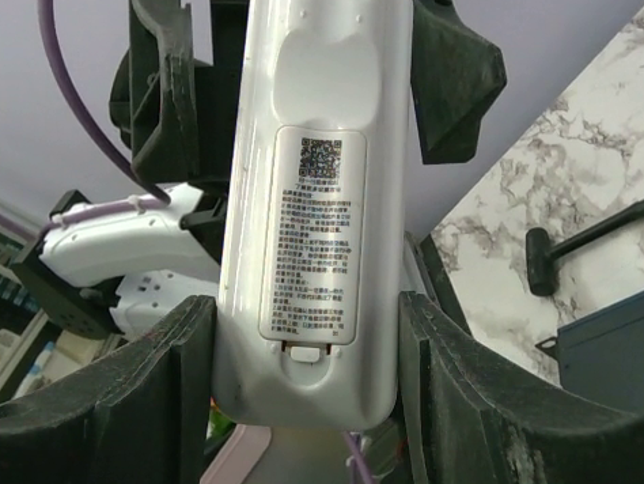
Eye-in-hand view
the spot at 285,104 camera distance ... 5.7 inches
d(the spot at 584,411, the spot at 249,276) ... 3.5 inches
farther one between the spot at 249,276 and the spot at 64,261 ... the spot at 64,261
estimated 3D distance, the spot at 503,4 to the spot at 484,312 ... 14.7 inches
excess range of the spot at 69,147 relative to the spot at 484,312 ... 5.9 inches
camera range to the spot at 584,411 ... 2.6 inches
distance the spot at 69,147 to the spot at 64,261 ... 11.6 inches
